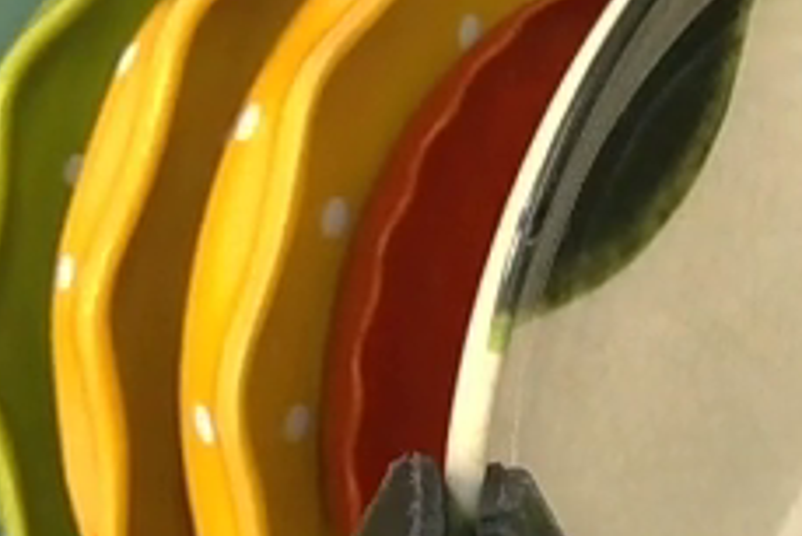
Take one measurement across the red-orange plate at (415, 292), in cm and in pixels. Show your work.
Actual size ≈ 9.5 cm
Edge pixels: (337, 512), (527, 11)
Apparent size = √((527 - 337)² + (512 - 11)²) = 536 px
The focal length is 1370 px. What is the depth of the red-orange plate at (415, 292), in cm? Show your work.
Distance from the camera = focal length · actual size / apparent size = 1370 · 9.5 / 536 = 24.3 cm
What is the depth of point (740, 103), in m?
0.18
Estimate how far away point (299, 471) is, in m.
0.23
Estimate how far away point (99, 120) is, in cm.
23.9
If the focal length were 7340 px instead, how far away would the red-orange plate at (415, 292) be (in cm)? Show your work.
Distance from the camera = focal length · actual size / apparent size = 7340 · 9.5 / 536 = 130.1 cm
